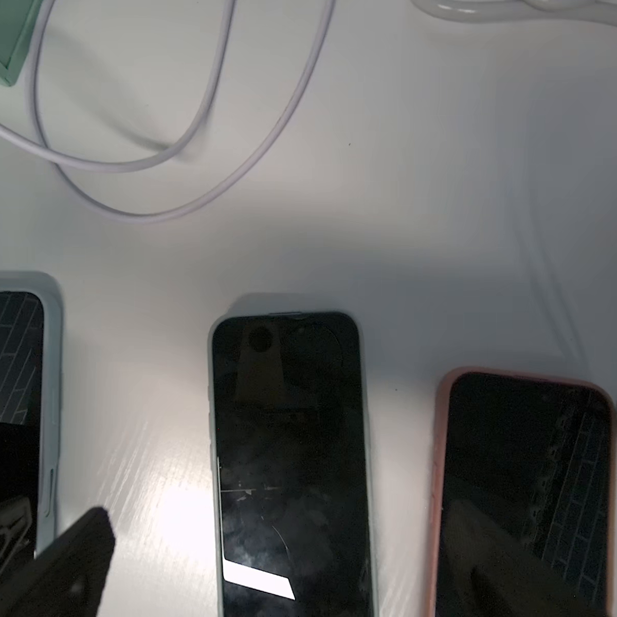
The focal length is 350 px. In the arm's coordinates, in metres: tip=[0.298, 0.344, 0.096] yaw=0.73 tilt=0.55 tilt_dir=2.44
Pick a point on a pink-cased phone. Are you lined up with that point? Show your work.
Pink-cased phone: pixel (520, 491)
Going straight down, the gripper lands at: (282, 442)
Error right in the image ~ 0.110 m
Error up in the image ~ -0.018 m
Image right, in the arm's axes = (cos(yaw), sin(yaw)) = (cos(0.73), sin(0.73)) = (0.745, 0.667)
Image up, in the arm's axes = (-sin(yaw), cos(yaw)) = (-0.667, 0.745)
Move = error right * image right + error up * image up = 0.110 * (0.745, 0.667) + (-0.018) * (-0.667, 0.745) = (0.094, 0.060) m
Goal = tip + move = (0.298, 0.344) + (0.094, 0.060) = (0.392, 0.404) m
Length of the move = sqrt(0.094**2 + 0.060**2) = 0.112 m
Lined up (within 0.02 m)? 0.112 >= 0.02, so no
